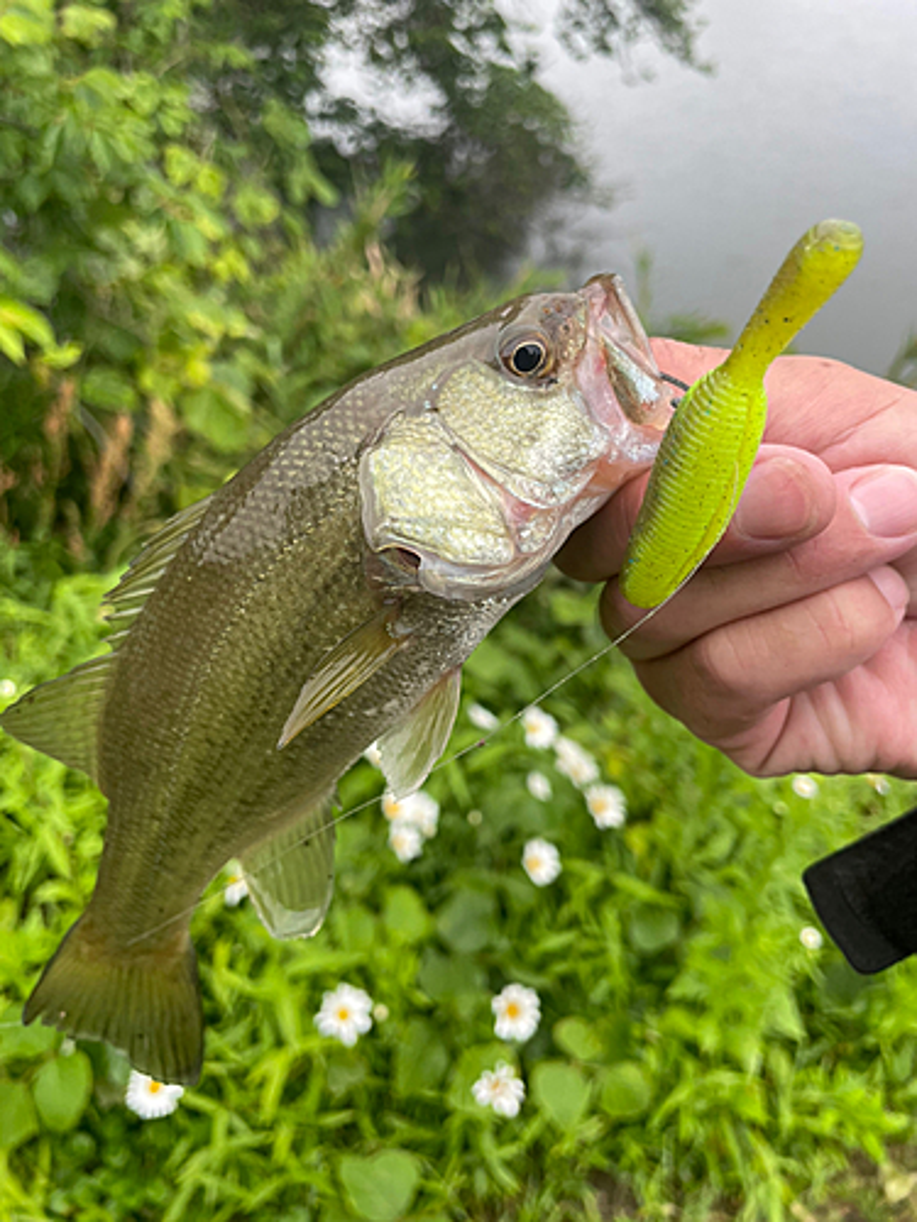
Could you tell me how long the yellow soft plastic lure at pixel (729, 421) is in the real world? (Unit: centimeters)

7.5 cm.

